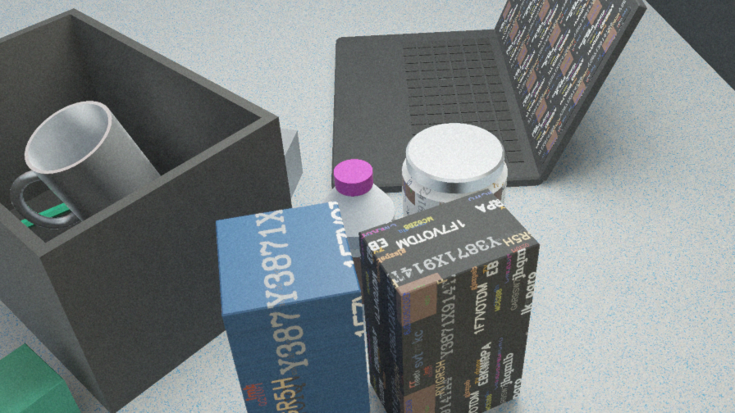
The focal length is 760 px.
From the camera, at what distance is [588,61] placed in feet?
2.322

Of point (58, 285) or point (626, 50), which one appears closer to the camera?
point (58, 285)

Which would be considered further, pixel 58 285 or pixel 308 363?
pixel 58 285

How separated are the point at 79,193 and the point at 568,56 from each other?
474 millimetres

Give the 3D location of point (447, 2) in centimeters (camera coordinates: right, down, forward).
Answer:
(11.4, -29.2, 108.8)

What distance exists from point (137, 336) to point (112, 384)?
0.041 meters

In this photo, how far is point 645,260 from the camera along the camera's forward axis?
68.1 cm

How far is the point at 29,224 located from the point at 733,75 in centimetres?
78.4

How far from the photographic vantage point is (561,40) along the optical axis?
2.554 feet

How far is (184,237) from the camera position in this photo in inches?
22.01

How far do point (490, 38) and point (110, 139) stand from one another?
1.778 ft

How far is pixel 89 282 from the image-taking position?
511 mm

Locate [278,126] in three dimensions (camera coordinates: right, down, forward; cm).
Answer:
(-6.8, -6.1, 58.4)

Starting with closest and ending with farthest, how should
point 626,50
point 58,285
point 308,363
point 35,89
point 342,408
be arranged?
point 308,363
point 342,408
point 58,285
point 35,89
point 626,50

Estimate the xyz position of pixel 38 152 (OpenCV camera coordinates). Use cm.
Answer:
(-27.8, -4.6, 64.2)

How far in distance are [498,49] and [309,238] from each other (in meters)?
0.612

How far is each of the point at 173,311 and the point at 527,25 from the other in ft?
1.754

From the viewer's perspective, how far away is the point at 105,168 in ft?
2.025

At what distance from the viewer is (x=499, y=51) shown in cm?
95.2

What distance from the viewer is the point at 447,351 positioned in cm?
50.1

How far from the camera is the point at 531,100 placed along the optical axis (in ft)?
2.691

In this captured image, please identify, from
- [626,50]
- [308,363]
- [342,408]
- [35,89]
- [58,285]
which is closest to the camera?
[308,363]
